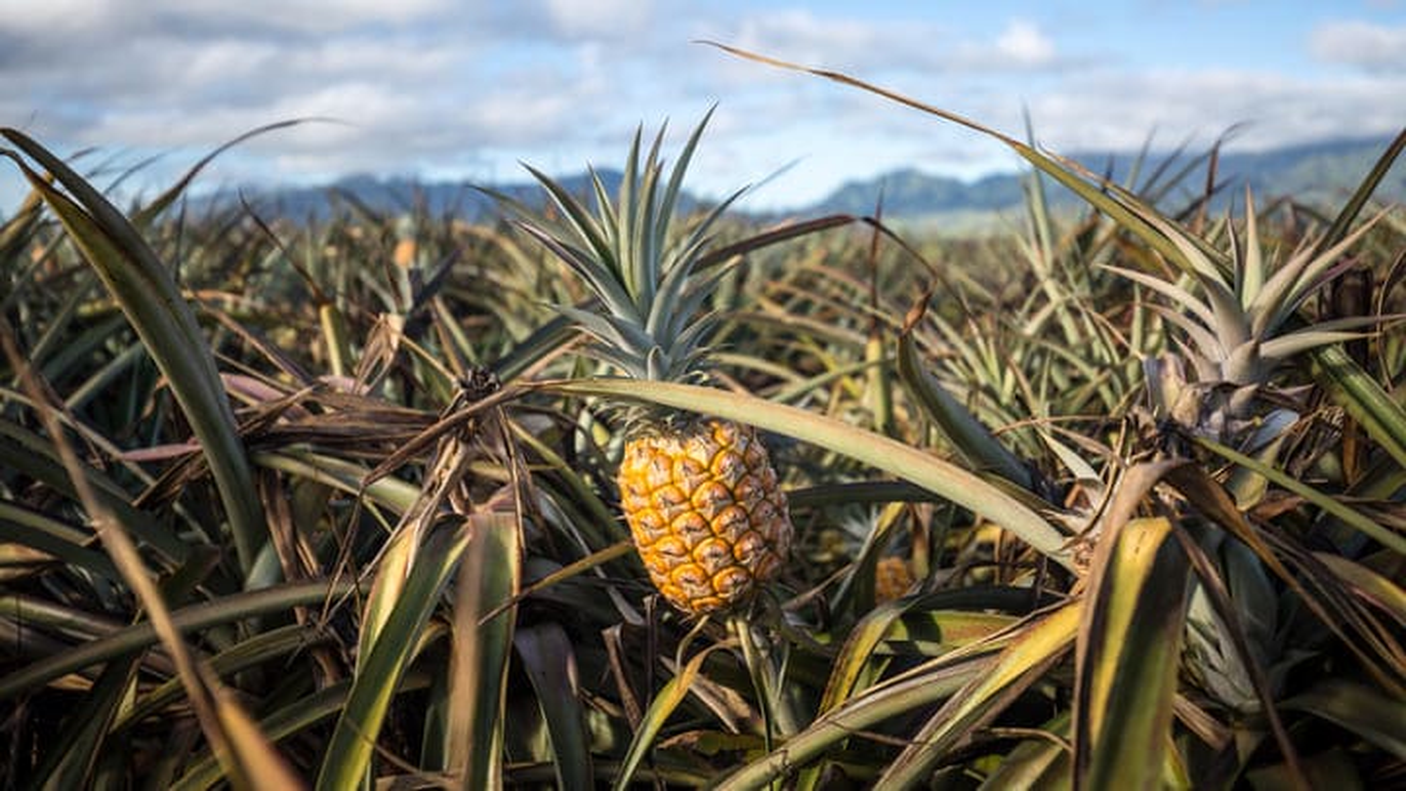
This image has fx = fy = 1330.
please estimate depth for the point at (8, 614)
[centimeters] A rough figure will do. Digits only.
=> 150
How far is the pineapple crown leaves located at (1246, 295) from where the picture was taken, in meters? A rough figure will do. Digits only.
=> 1.16
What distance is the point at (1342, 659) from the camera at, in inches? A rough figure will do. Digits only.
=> 49
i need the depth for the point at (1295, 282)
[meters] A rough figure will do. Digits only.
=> 1.12
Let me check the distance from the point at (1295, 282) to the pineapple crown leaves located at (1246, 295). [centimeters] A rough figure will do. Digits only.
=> 5
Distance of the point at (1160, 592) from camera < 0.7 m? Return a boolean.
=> False
